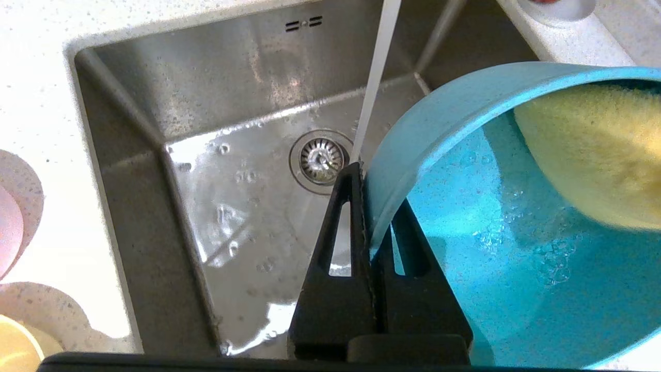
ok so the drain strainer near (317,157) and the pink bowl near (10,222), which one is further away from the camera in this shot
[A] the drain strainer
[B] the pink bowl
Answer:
A
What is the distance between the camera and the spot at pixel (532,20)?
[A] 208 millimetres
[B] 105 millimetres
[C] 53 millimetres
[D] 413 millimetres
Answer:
D
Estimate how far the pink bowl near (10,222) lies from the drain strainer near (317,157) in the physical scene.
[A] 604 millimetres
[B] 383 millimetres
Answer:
B
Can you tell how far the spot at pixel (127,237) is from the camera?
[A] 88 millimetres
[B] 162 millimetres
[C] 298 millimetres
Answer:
C
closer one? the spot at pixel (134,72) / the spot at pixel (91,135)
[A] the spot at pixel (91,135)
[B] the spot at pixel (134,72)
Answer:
A
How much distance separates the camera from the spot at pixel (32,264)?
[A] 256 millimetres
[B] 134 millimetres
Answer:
A
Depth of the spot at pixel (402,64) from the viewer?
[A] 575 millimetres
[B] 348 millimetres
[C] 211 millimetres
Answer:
A
